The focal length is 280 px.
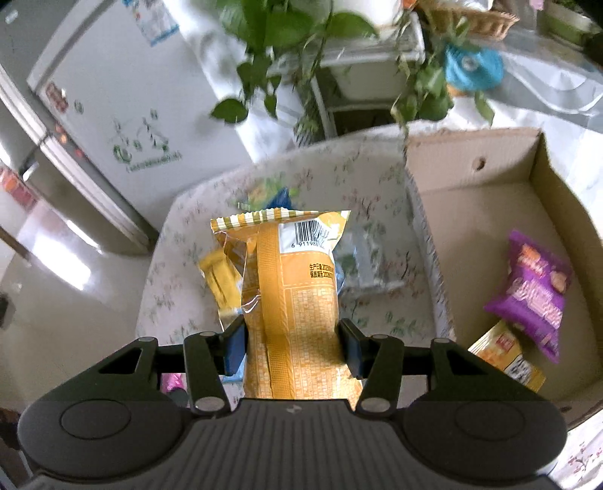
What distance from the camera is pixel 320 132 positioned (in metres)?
0.677

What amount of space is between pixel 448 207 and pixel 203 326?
1.055 ft

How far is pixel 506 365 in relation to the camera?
16.6 cm

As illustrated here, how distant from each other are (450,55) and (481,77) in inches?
2.45

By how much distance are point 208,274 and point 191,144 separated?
0.991 feet

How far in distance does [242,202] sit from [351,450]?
404mm

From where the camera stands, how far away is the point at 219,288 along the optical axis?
0.297 m

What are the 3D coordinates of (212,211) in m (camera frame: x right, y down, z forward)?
(-0.134, -0.077, 0.448)

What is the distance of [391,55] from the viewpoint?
0.903 ft

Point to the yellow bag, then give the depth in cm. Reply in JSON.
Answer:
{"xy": [294, 302], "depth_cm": 12.3}

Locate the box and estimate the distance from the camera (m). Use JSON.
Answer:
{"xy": [471, 211], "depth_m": 0.272}

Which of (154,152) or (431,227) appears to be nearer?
(431,227)

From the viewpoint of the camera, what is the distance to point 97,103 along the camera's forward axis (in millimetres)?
409

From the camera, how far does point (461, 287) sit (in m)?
0.236

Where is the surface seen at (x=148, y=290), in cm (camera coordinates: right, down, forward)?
(-22.2, 5.1, 38.9)

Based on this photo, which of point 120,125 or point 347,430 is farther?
point 120,125

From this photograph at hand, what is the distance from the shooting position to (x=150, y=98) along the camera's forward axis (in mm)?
387

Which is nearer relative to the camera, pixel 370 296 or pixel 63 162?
pixel 370 296

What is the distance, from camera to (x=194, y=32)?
0.287m
